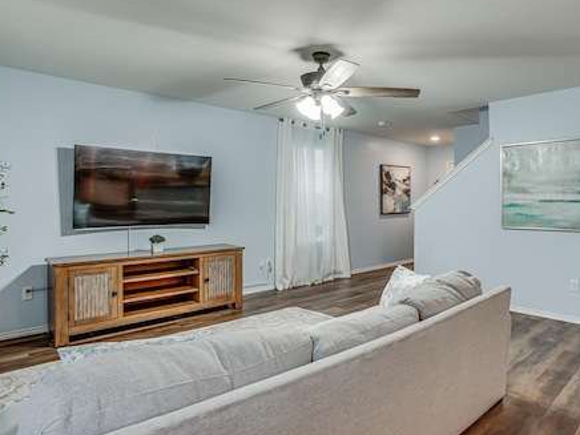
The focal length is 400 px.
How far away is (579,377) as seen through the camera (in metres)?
2.62

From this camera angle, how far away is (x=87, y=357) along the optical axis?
1256 millimetres

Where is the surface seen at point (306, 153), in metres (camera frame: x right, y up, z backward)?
(0.26, 0.93, -5.80)

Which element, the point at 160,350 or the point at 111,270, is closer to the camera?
the point at 160,350

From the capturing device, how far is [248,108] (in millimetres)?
4964

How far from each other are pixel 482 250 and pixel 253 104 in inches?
125

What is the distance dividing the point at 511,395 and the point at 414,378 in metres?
1.24

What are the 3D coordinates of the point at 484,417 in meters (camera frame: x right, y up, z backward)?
(1.10, -1.12, -2.21)

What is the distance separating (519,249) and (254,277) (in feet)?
10.5

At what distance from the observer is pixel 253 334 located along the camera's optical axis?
1.41m

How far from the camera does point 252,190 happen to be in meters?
5.34

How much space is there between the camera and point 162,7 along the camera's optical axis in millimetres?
2419

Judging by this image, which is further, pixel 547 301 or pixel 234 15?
pixel 547 301

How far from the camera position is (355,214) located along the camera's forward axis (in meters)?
6.59

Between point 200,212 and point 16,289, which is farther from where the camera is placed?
point 200,212

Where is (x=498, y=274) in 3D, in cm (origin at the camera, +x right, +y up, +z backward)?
(237, -65, -438)

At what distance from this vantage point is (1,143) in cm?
371

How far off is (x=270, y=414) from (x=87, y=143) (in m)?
3.73

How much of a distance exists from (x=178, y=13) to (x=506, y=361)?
2.91 metres

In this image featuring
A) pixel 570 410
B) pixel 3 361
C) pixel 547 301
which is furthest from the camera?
pixel 547 301

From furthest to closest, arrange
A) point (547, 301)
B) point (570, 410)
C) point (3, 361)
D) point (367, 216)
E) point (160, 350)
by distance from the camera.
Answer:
1. point (367, 216)
2. point (547, 301)
3. point (3, 361)
4. point (570, 410)
5. point (160, 350)

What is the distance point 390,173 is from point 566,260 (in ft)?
11.7

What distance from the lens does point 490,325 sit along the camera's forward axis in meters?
2.15
